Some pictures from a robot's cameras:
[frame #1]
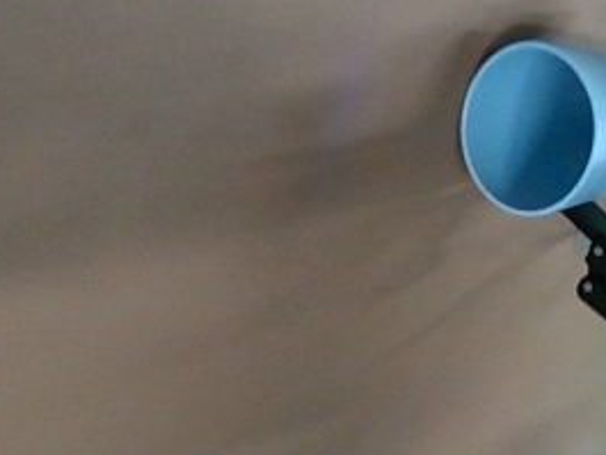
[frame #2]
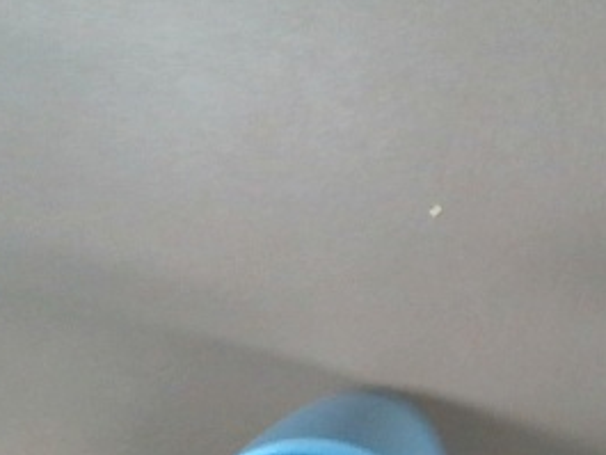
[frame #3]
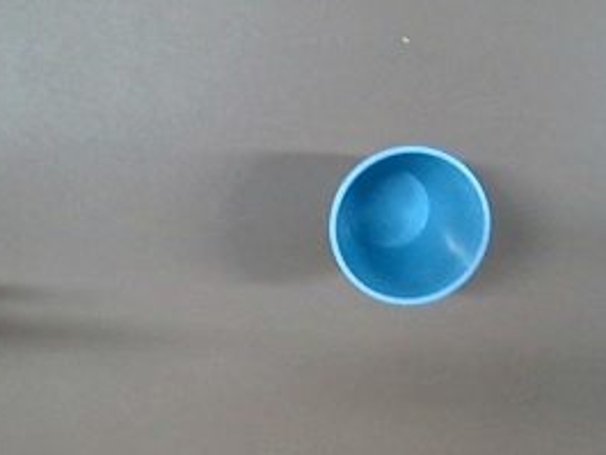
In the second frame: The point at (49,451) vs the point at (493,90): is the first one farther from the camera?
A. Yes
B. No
A

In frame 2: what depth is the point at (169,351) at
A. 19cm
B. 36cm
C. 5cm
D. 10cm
B

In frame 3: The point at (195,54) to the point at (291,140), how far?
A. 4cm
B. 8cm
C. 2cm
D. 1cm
B

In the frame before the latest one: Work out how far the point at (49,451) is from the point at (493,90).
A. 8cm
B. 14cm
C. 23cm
C

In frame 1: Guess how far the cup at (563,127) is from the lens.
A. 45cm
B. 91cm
A

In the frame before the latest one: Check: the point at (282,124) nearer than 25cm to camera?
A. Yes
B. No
B

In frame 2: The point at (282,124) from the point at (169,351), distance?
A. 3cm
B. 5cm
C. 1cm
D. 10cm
D

